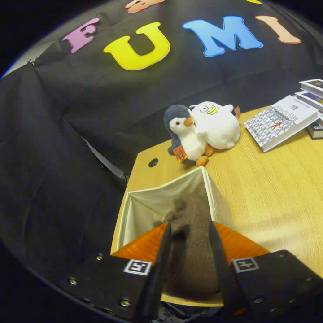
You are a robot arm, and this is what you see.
What is the depth value of the table at (302, 188)?
=> 9.0 inches
Which is closer to where the photo was taken from, the spot at pixel (259, 181) or the spot at pixel (139, 62)?
=> The spot at pixel (259, 181)
From the camera, how far is the open storage box at (148, 204)?
=> 13.1 inches
Estimate the camera's range to the spot at pixel (143, 98).
=> 28.3 inches
